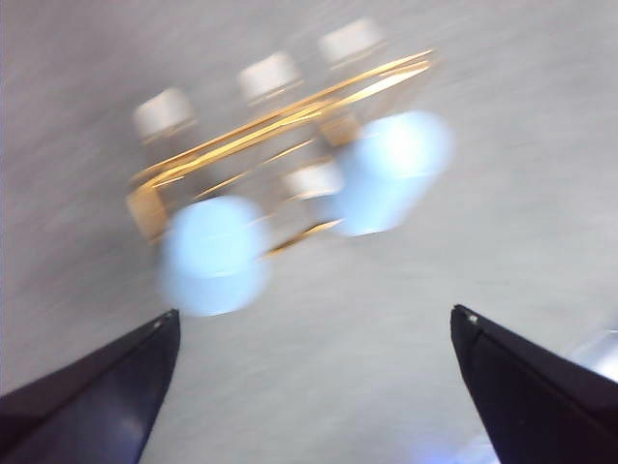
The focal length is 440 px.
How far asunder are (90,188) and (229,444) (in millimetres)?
285

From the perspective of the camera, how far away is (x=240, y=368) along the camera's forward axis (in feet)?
1.420

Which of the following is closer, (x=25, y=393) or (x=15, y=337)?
(x=25, y=393)

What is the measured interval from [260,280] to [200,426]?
14.7 cm

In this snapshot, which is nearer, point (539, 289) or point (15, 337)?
point (15, 337)

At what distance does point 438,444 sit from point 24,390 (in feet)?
1.485

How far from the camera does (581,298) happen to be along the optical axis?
534mm

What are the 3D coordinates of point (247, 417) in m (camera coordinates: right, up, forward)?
(-0.059, -0.178, 0.422)

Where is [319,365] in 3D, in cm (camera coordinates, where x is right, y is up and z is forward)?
(1.0, -13.7, 44.9)

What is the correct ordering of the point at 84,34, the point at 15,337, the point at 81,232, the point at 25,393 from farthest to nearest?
the point at 84,34
the point at 81,232
the point at 15,337
the point at 25,393

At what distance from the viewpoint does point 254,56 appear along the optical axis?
1.729 feet

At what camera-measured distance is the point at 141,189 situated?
1.511 ft

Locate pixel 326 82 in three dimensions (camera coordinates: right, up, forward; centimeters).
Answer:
(2.2, 18.3, 54.0)

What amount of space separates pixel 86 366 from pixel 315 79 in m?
0.494

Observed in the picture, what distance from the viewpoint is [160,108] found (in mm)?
331

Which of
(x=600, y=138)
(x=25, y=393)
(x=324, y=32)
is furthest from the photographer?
(x=600, y=138)

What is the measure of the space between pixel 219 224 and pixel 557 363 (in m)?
0.249

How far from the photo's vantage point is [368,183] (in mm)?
366

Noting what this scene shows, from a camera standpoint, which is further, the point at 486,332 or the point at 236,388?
the point at 236,388

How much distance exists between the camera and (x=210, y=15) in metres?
0.527

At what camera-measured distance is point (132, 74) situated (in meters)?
0.491

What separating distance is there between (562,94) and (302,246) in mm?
437

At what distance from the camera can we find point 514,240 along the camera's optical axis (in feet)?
1.760
